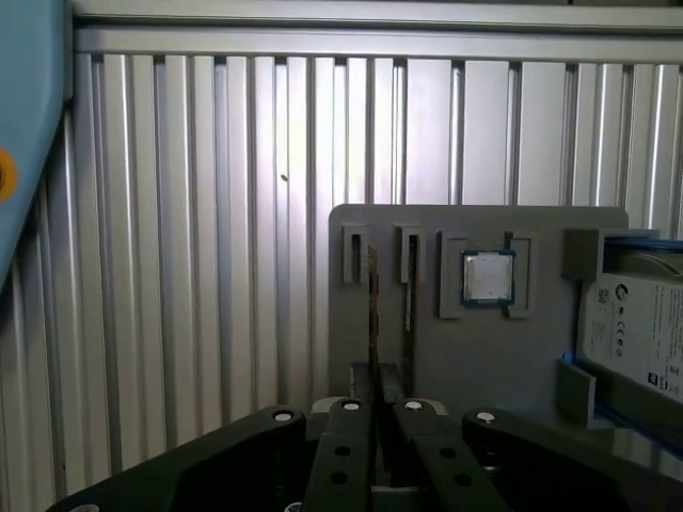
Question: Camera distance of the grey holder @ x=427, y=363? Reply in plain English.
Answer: The camera is 29.1 centimeters from the grey holder @ x=427, y=363.

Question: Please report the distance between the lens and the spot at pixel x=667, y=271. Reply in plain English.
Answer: Depth: 21.5 centimeters.

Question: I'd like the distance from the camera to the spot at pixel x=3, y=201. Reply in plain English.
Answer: It's 24.7 centimeters away.

